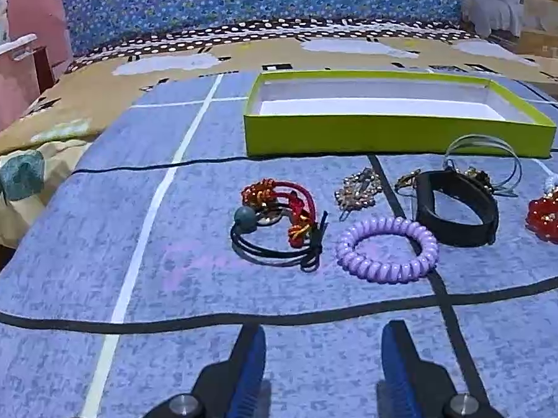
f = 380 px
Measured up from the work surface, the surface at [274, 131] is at 0.8 inches.
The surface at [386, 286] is 0.0 inches above the work surface.
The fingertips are 0.9 inches off the work surface.
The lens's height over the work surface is 5.1 inches.
